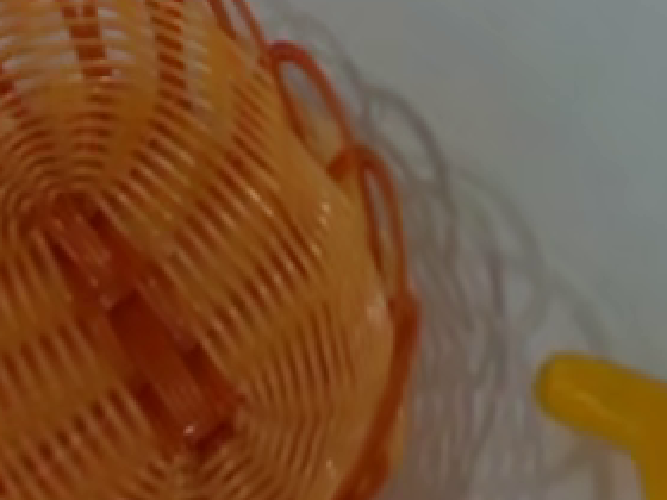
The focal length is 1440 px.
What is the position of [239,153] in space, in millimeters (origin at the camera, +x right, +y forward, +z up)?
(-21, 319, 21)

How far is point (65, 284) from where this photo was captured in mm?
331

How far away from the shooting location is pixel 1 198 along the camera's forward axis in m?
0.345

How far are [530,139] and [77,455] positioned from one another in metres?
0.115

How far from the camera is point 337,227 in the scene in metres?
0.295

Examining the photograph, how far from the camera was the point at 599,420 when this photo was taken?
0.837 feet

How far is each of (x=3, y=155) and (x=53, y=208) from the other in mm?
19

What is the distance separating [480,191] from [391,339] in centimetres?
4.1

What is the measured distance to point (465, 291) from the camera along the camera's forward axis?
294mm

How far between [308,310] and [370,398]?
0.027m

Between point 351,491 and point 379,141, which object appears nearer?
point 351,491

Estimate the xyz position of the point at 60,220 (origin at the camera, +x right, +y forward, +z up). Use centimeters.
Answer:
(-6.3, 33.9, 0.7)

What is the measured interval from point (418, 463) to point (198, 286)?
2.59 inches

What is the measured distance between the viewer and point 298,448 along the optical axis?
11.13 inches

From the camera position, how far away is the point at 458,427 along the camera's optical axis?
281 mm

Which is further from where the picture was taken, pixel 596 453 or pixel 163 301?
pixel 163 301

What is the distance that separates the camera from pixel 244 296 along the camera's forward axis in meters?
0.307

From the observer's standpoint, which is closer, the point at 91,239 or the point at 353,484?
the point at 353,484

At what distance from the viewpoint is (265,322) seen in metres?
0.301

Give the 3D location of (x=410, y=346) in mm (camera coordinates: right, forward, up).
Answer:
(15, 288, -19)

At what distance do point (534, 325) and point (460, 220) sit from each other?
31 mm
